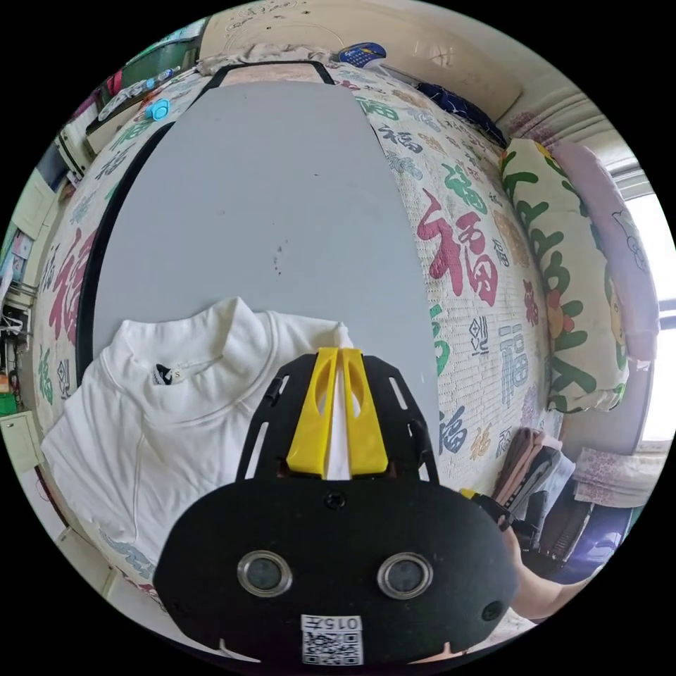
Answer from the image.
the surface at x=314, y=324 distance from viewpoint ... 26 cm
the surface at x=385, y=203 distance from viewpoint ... 32 cm
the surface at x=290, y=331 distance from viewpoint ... 24 cm
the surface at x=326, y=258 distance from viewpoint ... 28 cm
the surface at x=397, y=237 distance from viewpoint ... 32 cm
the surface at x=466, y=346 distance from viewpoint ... 36 cm
